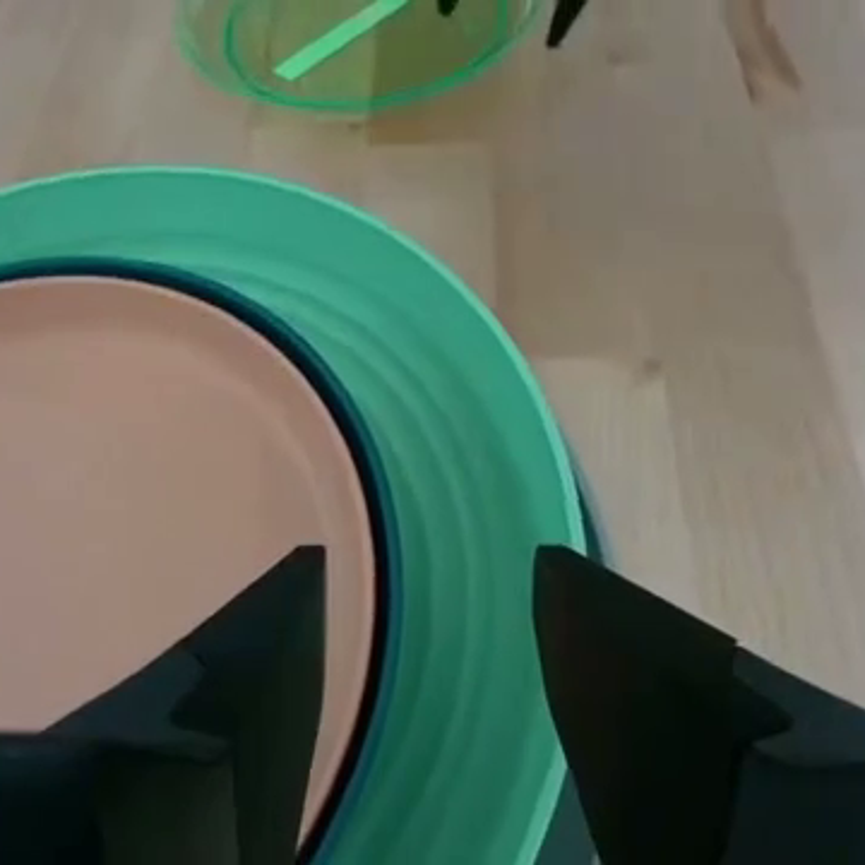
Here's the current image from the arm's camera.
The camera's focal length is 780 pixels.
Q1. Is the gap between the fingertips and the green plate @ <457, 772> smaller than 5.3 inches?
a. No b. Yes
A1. b. Yes

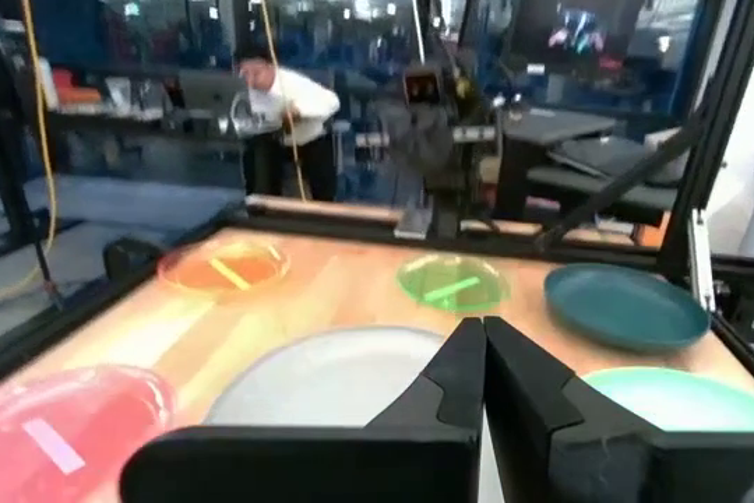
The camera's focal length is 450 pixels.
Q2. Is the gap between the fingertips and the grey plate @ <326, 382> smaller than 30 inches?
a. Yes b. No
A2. a. Yes

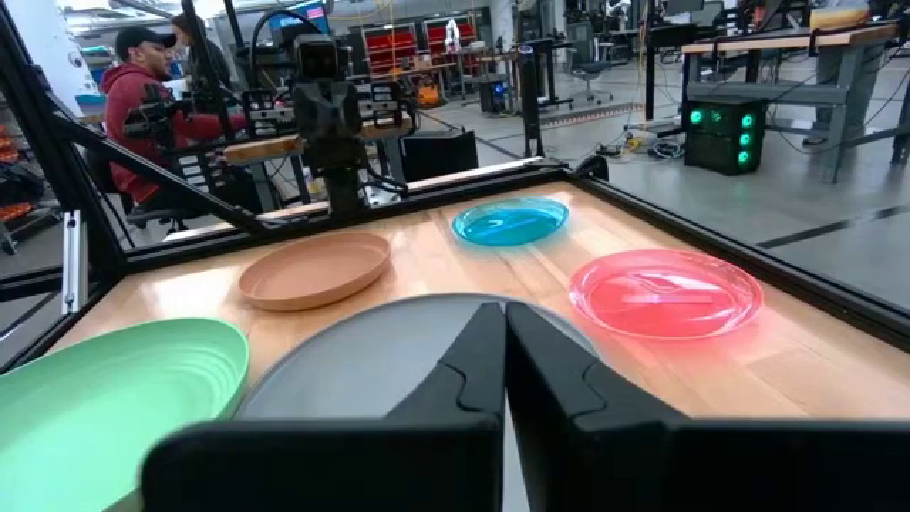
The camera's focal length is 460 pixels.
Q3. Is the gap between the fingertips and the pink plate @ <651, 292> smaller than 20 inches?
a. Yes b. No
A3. a. Yes

